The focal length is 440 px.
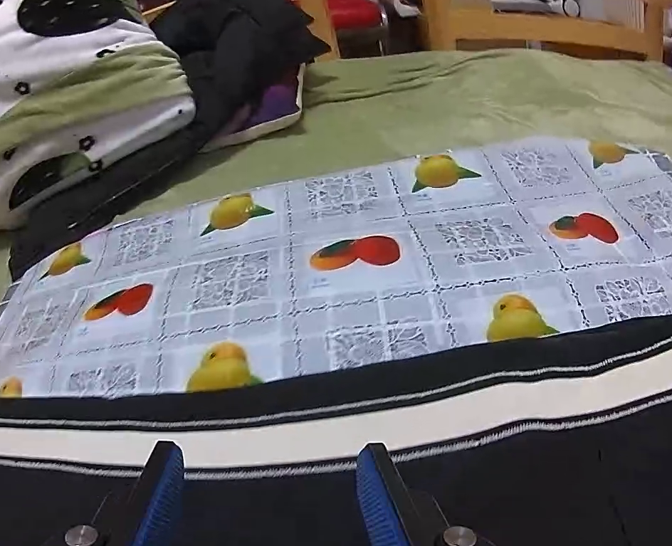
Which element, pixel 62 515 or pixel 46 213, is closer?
pixel 62 515

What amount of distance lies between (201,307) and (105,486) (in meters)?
0.184

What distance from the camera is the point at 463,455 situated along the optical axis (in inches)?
9.79

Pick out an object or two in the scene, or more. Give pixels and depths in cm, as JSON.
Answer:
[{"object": "fruit-print mat", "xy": [369, 271], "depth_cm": 39.3}]

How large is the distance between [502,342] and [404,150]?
0.347 metres

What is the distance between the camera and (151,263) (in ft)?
1.528

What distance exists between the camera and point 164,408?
0.976 feet

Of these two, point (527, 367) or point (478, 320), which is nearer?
point (527, 367)

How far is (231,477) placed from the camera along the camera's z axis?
25.3 centimetres

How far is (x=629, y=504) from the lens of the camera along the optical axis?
197mm

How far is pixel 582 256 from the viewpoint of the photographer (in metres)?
0.376

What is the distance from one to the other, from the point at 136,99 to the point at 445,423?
1.849ft

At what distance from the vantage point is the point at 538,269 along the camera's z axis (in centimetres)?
37.2

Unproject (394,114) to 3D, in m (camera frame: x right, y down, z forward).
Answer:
(0.099, -0.258, 0.680)

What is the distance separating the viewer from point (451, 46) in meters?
0.924

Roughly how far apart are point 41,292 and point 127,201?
0.620 ft

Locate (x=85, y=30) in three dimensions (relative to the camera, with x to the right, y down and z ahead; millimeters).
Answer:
(-338, -371, 489)

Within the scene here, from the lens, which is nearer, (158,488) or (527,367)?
(158,488)
